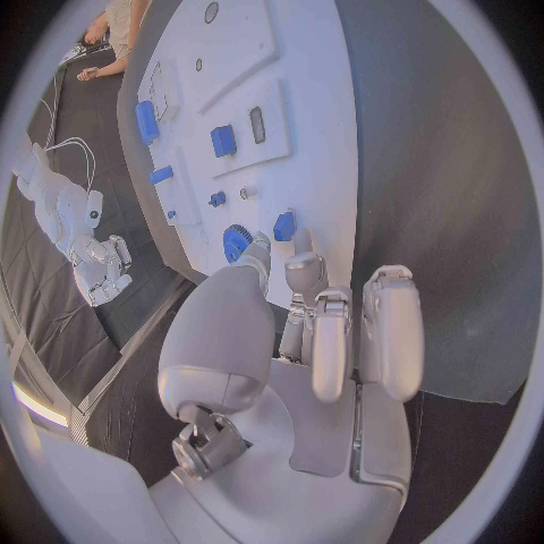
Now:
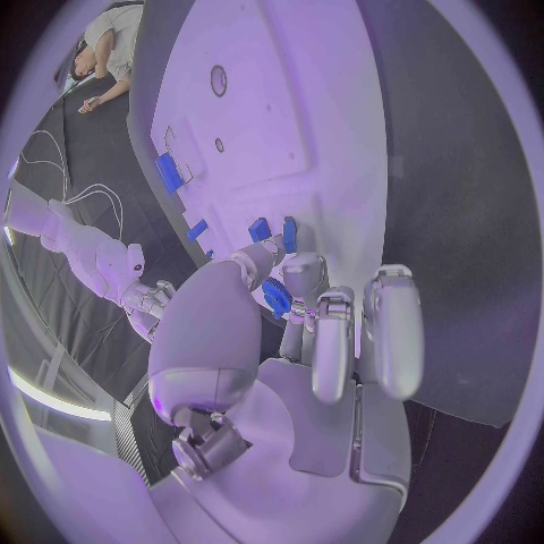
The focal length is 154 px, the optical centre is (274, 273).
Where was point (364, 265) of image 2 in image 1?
[337, 154]
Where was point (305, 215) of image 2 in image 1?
[270, 105]
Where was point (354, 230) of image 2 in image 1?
[321, 110]
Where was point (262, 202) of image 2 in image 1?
[229, 112]
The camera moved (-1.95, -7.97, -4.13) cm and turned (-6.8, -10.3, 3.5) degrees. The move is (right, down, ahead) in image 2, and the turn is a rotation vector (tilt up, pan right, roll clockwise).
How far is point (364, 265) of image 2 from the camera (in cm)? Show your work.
Match in image 1: (337, 154)
Lens distortion: too large to triangulate
Depth ≈ 12.0 cm
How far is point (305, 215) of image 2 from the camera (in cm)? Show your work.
Match in image 1: (270, 105)
Lens distortion: too large to triangulate
Depth ≈ 12.4 cm
